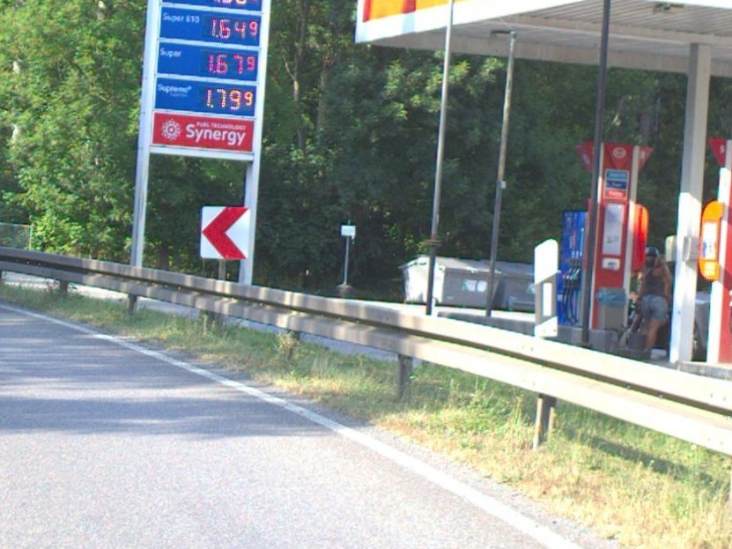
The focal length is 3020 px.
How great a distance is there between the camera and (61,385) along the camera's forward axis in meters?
22.9

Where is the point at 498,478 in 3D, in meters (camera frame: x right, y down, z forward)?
(0.70, 1.07, 16.11)

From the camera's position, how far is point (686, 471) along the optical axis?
17106mm

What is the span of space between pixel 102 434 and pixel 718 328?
25853mm

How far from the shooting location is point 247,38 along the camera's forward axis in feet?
142

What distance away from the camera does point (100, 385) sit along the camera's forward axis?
22.9 metres

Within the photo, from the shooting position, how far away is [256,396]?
72.2ft

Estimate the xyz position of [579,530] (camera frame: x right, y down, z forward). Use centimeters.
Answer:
(96, 115, 1375)

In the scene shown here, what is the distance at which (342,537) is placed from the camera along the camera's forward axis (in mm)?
13535

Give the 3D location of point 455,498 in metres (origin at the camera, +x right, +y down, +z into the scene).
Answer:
(0.45, 1.11, 15.11)

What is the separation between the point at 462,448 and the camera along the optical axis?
17.4 metres

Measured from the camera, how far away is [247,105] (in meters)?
43.3

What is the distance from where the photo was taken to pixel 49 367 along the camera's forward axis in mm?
25080

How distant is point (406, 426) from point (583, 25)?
2404 centimetres

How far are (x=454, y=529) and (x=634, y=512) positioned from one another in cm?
102

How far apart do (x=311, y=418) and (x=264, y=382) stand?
3.63 metres
